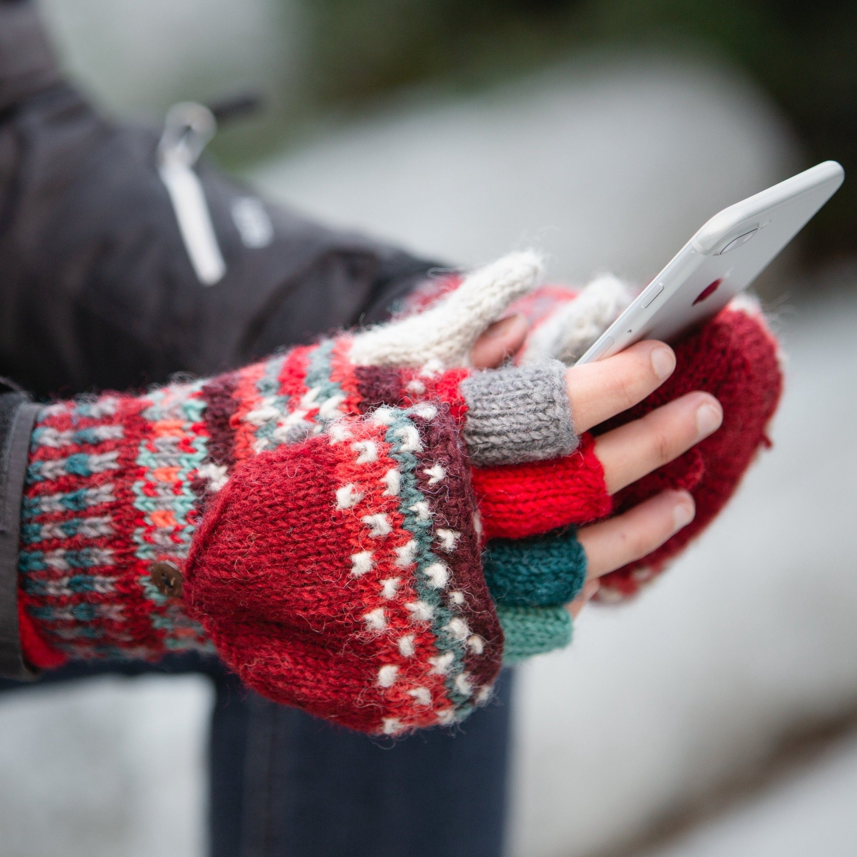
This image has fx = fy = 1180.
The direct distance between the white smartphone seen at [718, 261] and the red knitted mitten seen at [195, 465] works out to 7.9 inches.
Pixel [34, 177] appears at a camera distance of 22.4 inches.
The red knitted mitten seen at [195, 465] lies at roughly 17.1 inches from the camera.
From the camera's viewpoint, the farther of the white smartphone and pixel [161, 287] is pixel [161, 287].
